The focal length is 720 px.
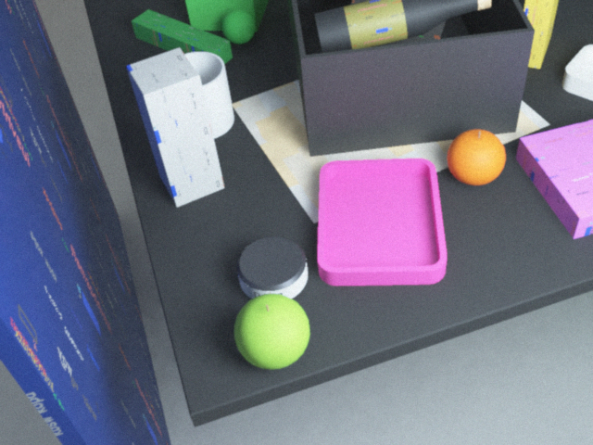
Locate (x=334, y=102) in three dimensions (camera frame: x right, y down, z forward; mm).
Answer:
(51, -162, 976)

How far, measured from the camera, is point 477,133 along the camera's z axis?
948 millimetres

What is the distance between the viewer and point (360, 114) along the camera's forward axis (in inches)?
39.20

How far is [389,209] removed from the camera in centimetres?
96.0

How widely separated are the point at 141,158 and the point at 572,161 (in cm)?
60.4

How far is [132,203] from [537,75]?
1.304m

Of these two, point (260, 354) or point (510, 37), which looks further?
point (510, 37)

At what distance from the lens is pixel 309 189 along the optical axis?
1.002 metres

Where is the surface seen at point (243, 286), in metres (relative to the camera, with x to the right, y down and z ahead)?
(-0.065, 0.078, 0.878)

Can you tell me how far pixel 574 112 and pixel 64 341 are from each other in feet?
2.537

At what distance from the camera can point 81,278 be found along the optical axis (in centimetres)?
103.6

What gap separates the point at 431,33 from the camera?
1.052 metres

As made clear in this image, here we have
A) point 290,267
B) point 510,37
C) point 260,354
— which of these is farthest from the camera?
point 510,37

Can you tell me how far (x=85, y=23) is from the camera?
2.774m

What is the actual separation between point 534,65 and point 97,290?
2.568 feet

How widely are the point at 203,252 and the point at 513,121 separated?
0.476 metres

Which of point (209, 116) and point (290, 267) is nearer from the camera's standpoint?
point (290, 267)

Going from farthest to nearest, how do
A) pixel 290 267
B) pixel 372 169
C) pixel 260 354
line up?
pixel 372 169, pixel 290 267, pixel 260 354

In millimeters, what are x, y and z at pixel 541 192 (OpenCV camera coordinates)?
(325, -40, 958)

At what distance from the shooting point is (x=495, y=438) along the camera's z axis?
1538 mm

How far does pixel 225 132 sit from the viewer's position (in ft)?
3.600

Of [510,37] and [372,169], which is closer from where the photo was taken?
[510,37]

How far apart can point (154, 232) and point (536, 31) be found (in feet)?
2.112
